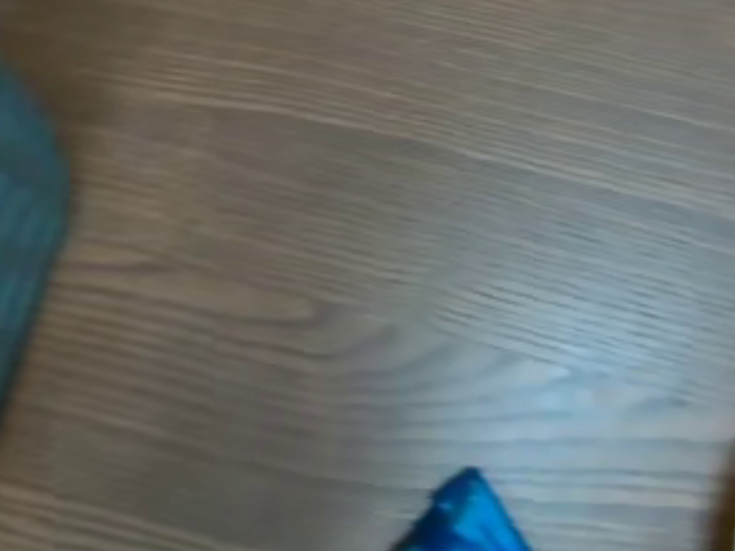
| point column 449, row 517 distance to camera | 36.2 cm |
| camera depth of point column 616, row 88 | 41.2 cm |
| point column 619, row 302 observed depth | 39.7 cm |
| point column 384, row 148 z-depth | 41.1 cm |
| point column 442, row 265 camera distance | 40.2 cm |
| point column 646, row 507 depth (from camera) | 38.2 cm |
